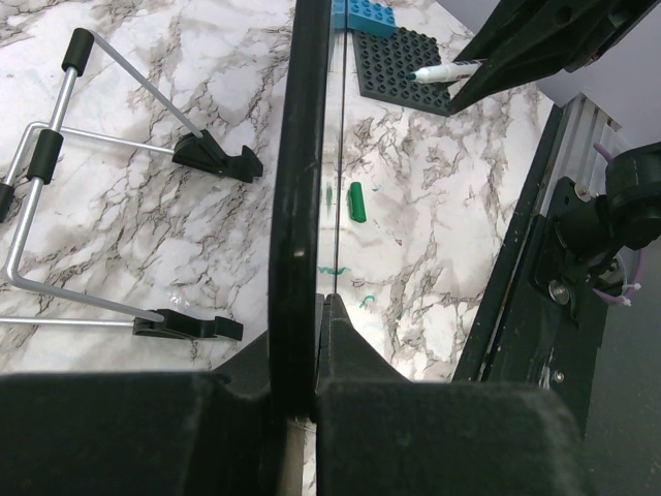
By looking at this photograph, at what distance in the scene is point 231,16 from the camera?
43.5 centimetres

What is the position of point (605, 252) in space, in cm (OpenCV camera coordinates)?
(31.6, 0.0, 46.4)

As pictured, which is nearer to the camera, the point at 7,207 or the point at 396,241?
the point at 7,207

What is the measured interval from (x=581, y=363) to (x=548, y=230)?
0.159m

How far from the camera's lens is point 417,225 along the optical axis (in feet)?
1.404

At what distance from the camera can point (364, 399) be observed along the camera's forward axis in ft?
0.110

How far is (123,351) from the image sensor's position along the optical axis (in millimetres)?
279

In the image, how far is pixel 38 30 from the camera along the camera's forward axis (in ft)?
1.127

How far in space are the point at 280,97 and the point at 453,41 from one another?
0.322 metres

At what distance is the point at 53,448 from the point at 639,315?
2.096 ft

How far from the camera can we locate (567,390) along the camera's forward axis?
42.0cm

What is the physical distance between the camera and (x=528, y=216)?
1.662 feet

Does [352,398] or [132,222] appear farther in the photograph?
[132,222]

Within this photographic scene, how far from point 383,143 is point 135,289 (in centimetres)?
29.6

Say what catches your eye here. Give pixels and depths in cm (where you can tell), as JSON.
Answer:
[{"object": "wire stand", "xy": [43, 157]}, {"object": "blue brick", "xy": [367, 16], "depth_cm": 48.2}, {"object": "dark studded plate", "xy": [403, 67]}]

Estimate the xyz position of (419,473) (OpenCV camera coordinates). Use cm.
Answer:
(0.6, 1.6, 3.0)

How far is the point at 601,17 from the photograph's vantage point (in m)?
0.215

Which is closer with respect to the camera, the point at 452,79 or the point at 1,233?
the point at 452,79
